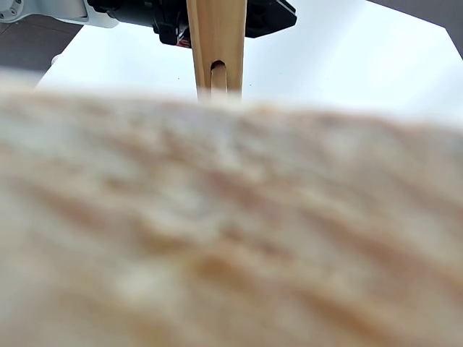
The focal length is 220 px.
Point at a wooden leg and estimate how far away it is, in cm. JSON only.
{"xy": [218, 21], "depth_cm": 13.5}
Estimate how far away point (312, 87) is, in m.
0.354
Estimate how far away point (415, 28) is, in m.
0.484
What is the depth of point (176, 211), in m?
0.107
